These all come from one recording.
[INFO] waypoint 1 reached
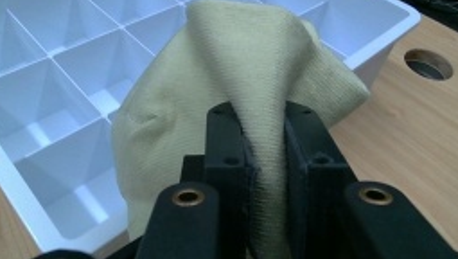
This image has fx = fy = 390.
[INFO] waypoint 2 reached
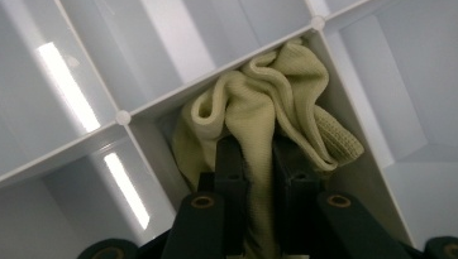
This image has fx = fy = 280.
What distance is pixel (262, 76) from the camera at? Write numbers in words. sixty-nine millimetres
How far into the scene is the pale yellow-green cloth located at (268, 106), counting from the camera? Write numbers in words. seventy-three millimetres
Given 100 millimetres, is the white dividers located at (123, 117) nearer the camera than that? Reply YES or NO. YES
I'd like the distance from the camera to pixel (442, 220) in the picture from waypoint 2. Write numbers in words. ninety-three millimetres
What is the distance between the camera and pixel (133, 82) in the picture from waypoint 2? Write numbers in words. one hundred twenty-two millimetres
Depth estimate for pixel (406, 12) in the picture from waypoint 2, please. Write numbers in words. one hundred sixteen millimetres
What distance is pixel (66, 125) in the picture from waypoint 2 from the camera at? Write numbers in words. one hundred twenty-one millimetres
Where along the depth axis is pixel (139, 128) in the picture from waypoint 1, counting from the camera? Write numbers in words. one hundred fifteen millimetres
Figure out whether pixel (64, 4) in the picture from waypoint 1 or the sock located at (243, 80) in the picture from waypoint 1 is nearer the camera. the sock located at (243, 80) in the picture from waypoint 1
